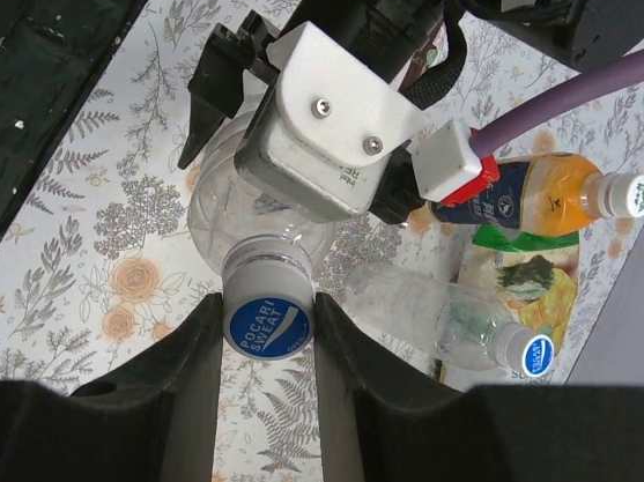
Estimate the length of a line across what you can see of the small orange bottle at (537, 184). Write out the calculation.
True span ≈ 5.9 cm
Endpoints: (537, 156), (537, 234)
Span in the image = 234 − 156 = 78 px
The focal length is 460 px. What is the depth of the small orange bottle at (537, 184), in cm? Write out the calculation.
Distance from the camera = focal length × true span / span in the image = 460 × 5.9 / 78 = 34.8 cm
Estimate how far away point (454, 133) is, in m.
0.128
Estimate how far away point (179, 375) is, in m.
0.082
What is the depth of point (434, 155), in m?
0.134
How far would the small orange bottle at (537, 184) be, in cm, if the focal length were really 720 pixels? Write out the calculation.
Distance from the camera = focal length × true span / span in the image = 720 × 5.9 / 78 = 54.5 cm
